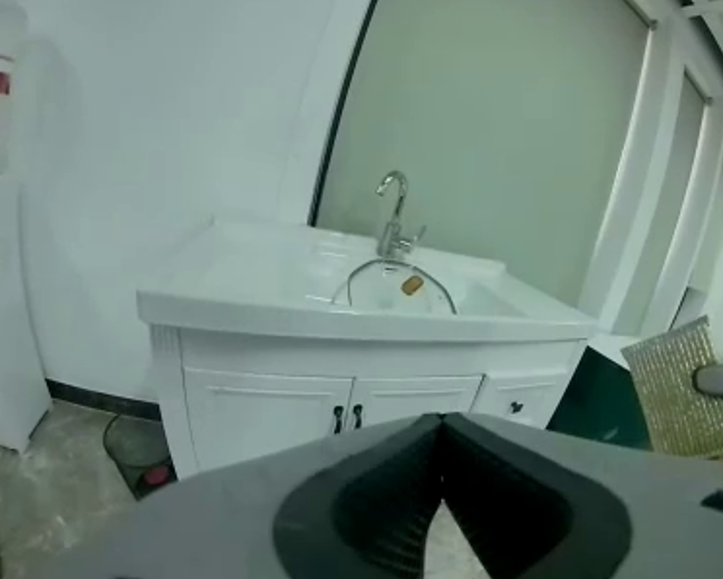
the spot at pixel column 568, row 230 distance from viewpoint (centimeters): 127.9
d(the spot at pixel column 206, row 183, the spot at pixel column 230, row 449) (centimeters): 69.8
depth reading for the spot at pixel column 206, row 183 (centimeters): 82.0
the spot at pixel column 230, row 449 distance from viewpoint (centimeters): 53.0
straight-line distance the spot at pixel column 568, row 230 to the spot at pixel column 232, row 35 (centimeters): 165.8
the spot at pixel column 327, row 195 depth estimate (centimeters): 102.3
camera depth of the spot at pixel column 519, row 98 (centimeters): 98.9
